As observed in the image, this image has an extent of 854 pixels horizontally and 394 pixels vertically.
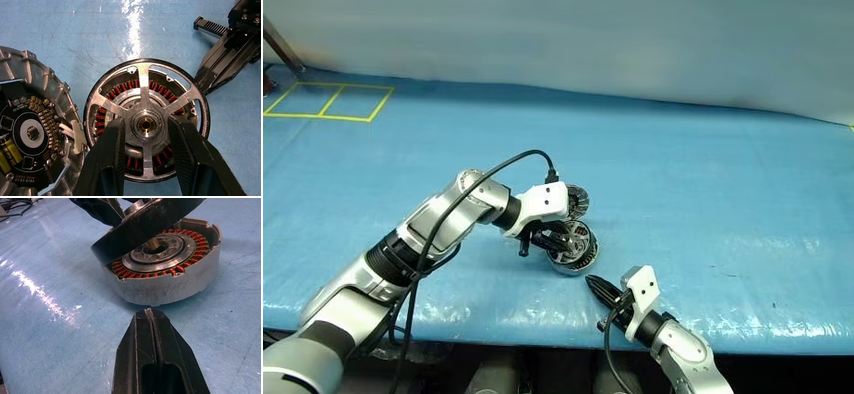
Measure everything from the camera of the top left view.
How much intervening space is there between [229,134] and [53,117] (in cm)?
16.4

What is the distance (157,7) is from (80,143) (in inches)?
7.66

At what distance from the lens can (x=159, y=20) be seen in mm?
204

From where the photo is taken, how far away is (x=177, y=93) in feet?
0.44

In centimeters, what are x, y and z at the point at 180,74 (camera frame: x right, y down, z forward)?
(3.7, -1.8, 11.9)

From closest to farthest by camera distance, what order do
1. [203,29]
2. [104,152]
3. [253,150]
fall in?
[104,152]
[253,150]
[203,29]

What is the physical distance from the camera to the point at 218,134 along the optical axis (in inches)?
6.35

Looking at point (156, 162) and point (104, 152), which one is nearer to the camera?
point (104, 152)

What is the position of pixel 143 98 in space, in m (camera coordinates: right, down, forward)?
(0.009, -0.001, 0.108)

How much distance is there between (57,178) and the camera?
0.09 metres

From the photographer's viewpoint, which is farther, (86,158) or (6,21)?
(6,21)

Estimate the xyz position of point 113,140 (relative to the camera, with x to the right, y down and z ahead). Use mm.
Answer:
(-8, 20, 80)

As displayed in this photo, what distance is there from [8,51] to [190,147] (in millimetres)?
103

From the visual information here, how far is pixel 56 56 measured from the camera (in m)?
0.20

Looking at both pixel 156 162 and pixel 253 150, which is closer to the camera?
pixel 156 162

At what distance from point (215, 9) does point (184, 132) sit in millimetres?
207

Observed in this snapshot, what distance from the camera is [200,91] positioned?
4.66 inches

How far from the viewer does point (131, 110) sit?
10.8cm

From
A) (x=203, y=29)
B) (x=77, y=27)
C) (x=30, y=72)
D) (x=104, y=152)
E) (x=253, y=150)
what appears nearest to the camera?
(x=104, y=152)

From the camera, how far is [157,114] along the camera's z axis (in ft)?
0.35

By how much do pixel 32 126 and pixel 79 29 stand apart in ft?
0.51

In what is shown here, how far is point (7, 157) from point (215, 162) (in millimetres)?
91

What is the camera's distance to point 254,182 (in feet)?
0.49
